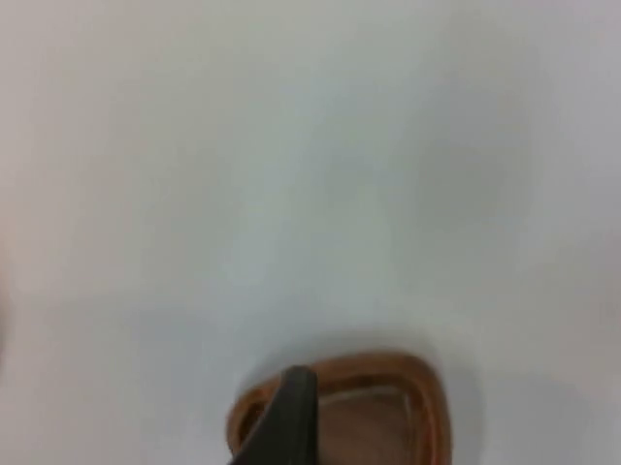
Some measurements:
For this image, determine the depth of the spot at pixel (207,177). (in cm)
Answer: approximately 29.4 cm
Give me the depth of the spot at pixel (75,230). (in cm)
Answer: approximately 29.9 cm
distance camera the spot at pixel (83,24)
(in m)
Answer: approximately 0.311 m
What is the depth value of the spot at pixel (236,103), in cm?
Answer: approximately 29.6 cm
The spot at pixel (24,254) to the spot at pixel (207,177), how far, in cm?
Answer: approximately 10.1 cm
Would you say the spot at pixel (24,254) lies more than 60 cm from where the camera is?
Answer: no
